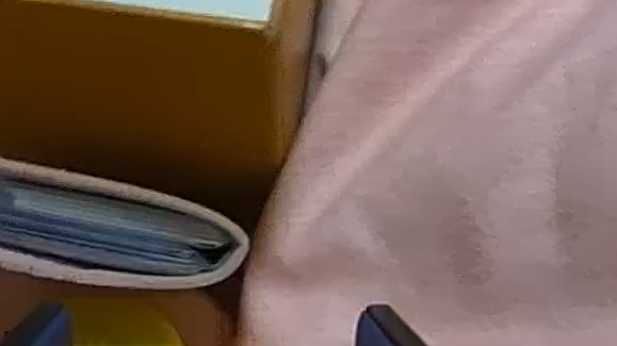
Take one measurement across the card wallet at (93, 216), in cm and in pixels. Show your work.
Actual size: about 2.4 cm
Opposite edges: (80, 283), (101, 179)
Size in the image = sqrt((101 - 80)^2 + (283 - 179)^2) = 106 px
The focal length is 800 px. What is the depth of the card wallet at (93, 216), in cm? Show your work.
Depth = focal length * actual size / size in the image = 800 * 2.4 / 106 = 18.1 cm
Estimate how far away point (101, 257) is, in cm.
18.0
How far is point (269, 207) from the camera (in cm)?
23.4
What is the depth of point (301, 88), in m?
0.22
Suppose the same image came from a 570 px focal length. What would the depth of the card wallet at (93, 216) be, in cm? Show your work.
Depth = focal length * actual size / size in the image = 570 * 2.4 / 106 = 12.9 cm
